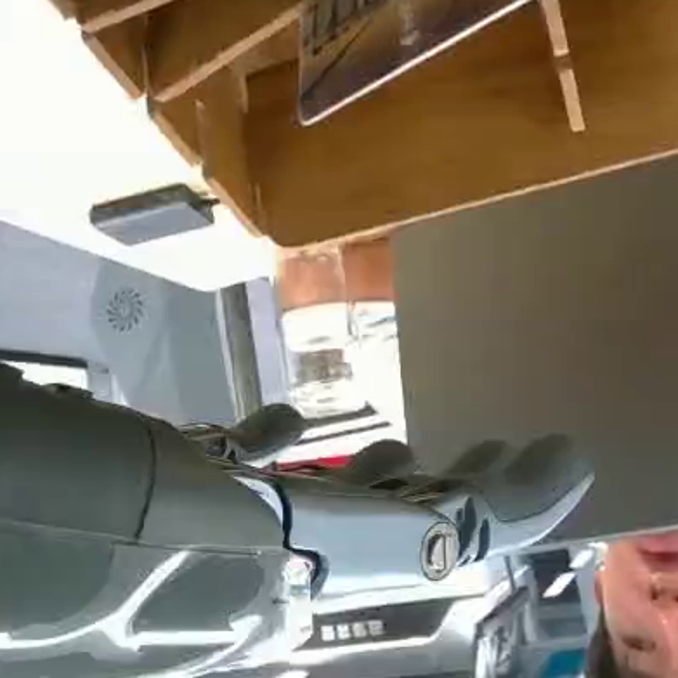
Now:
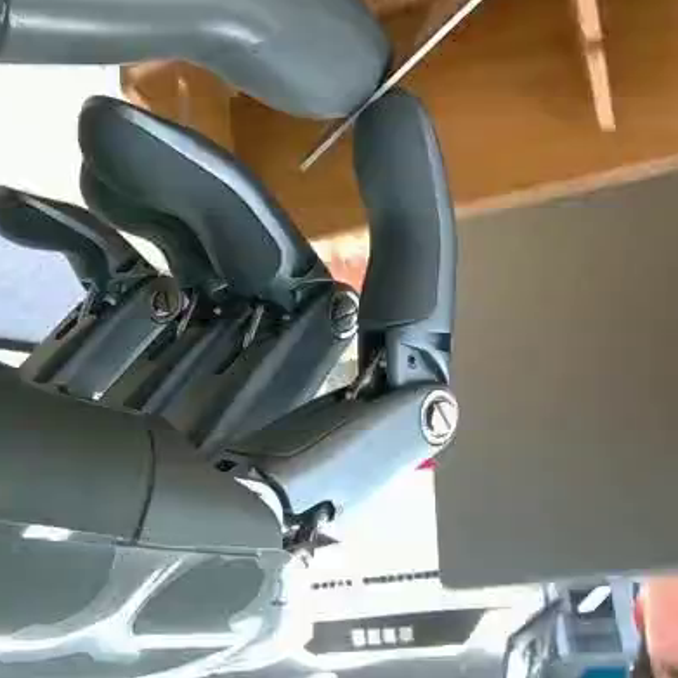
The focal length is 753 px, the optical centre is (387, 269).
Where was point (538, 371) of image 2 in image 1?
[514, 359]
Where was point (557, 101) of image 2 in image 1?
[535, 109]
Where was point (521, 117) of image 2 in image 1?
[502, 124]
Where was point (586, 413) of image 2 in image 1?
[561, 395]
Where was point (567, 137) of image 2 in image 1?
[546, 142]
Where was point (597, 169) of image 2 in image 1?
[573, 170]
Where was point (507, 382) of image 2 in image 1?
[485, 371]
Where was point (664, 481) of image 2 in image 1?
[636, 453]
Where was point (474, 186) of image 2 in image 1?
[462, 188]
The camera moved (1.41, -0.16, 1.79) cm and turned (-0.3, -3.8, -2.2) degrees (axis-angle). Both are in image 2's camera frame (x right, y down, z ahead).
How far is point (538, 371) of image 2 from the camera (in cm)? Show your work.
In image 1: (514, 359)
Lens distortion: small
Corrected for the turn = (514, 359) rotated by (0.3, 3.8, 2.2) degrees = (562, 362)
Shift in x = 562 - 538 = 24 px
Pixels from centre = 562 - 387 = 175 px
Depth = (focal length * move right - pixels from centre * move ahead) / shift = (753 * 1.41 - 175 * 1.79) / 24 = (1061.73 - 313.25) / 24 = 748.48 / 24 = 31.2 cm
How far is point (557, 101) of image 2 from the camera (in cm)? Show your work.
In image 1: (535, 109)
Lens distortion: small
Corrected for the turn = (535, 109) rotated by (0.3, 3.8, 2.2) degrees = (594, 109)
Shift in x = 594 - 557 = 37 px
Pixels from centre = 594 - 387 = 207 px
Depth = (focal length * move right - pixels from centre * move ahead) / shift = (753 * 1.41 - 207 * 1.79) / 37 = (1061.73 - 370.53) / 37 = 691.2 / 37 = 18.7 cm
